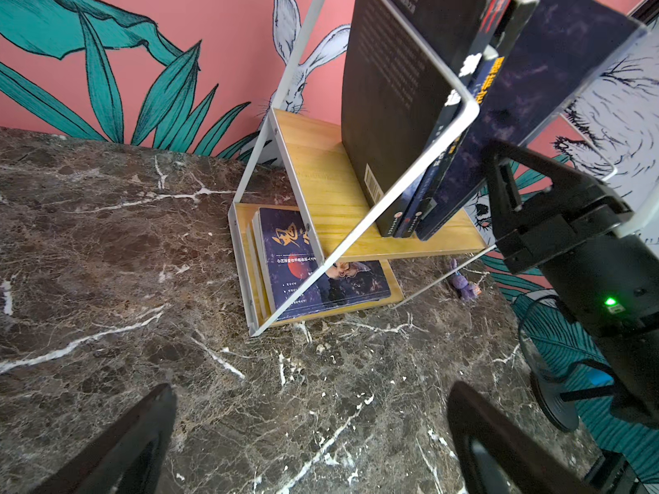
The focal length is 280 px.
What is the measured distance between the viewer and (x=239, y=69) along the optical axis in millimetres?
433

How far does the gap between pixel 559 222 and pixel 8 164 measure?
60.8 centimetres

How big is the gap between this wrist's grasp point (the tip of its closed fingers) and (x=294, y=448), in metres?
0.313

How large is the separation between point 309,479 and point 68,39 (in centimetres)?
59.1

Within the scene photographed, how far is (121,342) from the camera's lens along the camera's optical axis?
30.9 cm

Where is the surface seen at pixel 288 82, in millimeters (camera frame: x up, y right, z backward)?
(177, -48, -311)

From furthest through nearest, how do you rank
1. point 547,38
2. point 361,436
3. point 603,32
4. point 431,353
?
point 431,353 > point 361,436 > point 547,38 > point 603,32

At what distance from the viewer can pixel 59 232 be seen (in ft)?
1.080

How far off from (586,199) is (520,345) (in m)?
0.649

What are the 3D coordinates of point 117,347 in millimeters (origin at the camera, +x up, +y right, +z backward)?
(-108, -245, -305)

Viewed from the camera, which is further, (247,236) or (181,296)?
(247,236)

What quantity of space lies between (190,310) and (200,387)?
0.093 metres

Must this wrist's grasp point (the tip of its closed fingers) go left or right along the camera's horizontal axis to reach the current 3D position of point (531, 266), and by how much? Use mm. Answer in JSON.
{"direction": "right", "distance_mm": 149}

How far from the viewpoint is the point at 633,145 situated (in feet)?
2.160

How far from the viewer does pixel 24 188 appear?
13.08 inches

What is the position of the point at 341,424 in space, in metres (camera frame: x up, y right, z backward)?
(-0.228, 0.015, -0.388)

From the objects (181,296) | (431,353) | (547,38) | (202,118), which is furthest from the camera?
(431,353)

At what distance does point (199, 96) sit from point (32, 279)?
330 mm

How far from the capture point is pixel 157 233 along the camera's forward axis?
0.395 m

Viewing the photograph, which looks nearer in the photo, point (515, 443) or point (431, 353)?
point (515, 443)

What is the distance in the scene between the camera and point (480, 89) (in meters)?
0.177

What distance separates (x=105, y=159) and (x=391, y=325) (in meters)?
0.552

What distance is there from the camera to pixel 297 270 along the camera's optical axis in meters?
0.392

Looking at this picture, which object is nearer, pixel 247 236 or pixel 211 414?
pixel 211 414

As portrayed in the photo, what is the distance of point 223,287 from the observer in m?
0.405

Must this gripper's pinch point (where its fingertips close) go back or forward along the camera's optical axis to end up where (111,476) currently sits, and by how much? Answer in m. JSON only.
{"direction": "back", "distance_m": 0.032}

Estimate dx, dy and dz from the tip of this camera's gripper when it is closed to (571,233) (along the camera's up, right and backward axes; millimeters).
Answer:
(57, 167, -100)
